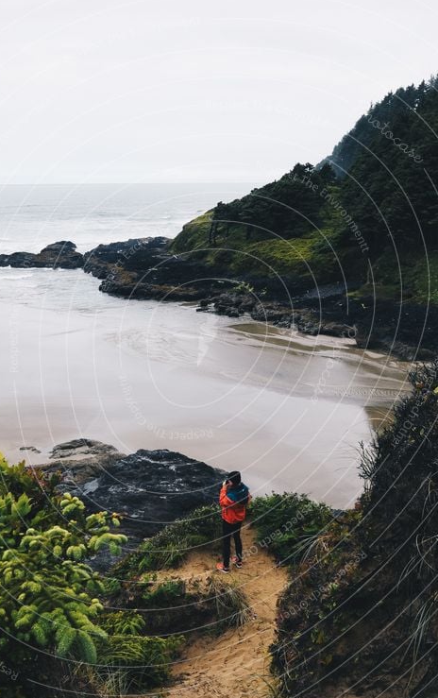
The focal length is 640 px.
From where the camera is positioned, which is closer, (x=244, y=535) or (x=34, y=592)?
(x=34, y=592)

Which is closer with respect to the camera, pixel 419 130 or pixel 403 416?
pixel 403 416

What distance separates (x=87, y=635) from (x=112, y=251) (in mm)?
70580

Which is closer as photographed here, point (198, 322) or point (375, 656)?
point (375, 656)

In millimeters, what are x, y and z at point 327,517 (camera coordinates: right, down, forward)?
(1858, 2890, 11053)

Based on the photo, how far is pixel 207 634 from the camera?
886 cm

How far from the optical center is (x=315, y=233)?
164 ft

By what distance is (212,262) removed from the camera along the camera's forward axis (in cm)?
5313

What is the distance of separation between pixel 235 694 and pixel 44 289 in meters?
50.9

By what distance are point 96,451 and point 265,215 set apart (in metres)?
38.3

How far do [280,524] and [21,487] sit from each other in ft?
17.8

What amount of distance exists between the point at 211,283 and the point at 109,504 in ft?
123

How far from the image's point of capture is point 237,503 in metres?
10.4

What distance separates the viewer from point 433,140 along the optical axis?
38.7 metres

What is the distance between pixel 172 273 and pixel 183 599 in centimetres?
4510

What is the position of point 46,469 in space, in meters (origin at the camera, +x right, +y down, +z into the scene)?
(-4.43, 3.10, 16.41)

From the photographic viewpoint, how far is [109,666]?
7219mm

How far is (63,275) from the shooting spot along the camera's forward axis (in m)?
63.9

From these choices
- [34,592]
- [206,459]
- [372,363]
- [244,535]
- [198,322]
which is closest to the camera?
[34,592]

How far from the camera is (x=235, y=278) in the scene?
48.8 m

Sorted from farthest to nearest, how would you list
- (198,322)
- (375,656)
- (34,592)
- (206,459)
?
(198,322), (206,459), (375,656), (34,592)

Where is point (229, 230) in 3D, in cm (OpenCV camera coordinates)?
(95, -1038, 5705)

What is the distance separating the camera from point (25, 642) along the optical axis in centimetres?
563
